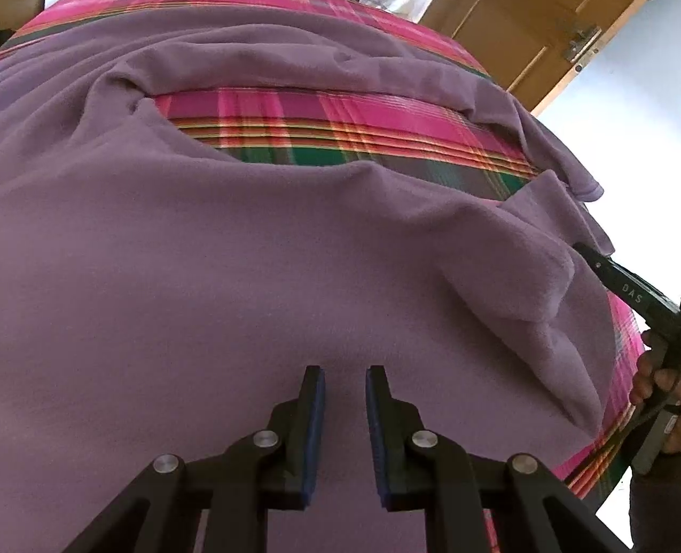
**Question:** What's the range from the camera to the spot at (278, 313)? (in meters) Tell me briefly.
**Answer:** Depth: 0.13 m.

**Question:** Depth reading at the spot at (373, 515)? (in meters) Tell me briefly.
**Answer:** Approximately 0.10 m.

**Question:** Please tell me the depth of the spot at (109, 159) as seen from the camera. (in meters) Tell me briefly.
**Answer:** About 0.12 m from the camera.

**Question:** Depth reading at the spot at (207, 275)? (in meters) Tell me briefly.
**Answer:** Estimated at 0.12 m.

